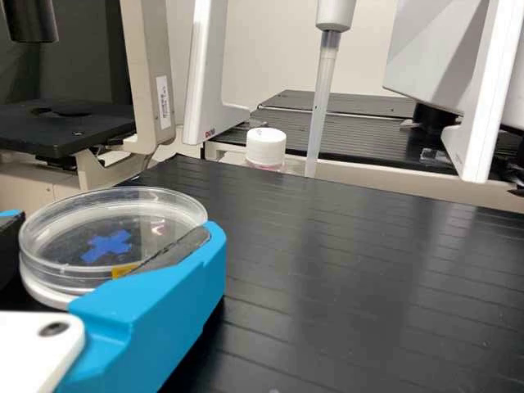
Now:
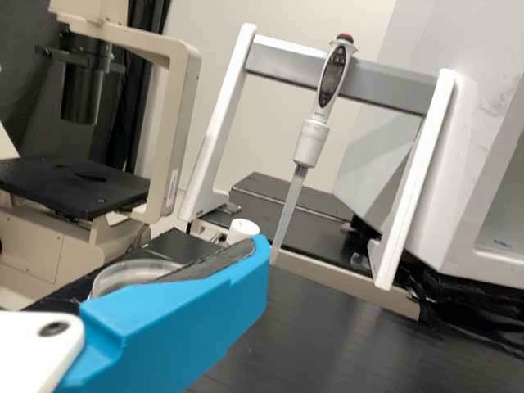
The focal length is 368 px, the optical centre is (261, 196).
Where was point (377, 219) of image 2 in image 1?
[452, 97]
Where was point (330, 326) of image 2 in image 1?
[404, 242]
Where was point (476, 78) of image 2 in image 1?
out of view
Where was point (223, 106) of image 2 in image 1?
out of view
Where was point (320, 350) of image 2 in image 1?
[394, 279]
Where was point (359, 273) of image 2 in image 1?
[435, 170]
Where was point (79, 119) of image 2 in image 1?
[36, 38]
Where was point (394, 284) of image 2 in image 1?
[490, 175]
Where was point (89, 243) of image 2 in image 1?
[81, 189]
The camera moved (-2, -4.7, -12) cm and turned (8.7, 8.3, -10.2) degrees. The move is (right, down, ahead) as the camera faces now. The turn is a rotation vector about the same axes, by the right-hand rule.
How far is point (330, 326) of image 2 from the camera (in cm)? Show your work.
Same point in image 1: (404, 242)
Lens distortion: small
Corrected for the turn = (404, 242) rotated by (-8.7, -8.3, 10.2) degrees = (334, 317)
Shift in y = 317 - 326 = -9 px, too small to triangulate
Depth by eye ≈ 34.9 cm
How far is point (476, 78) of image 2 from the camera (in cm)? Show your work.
Same point in image 1: out of view, so can't triangulate
Depth by eye ≈ 44.0 cm
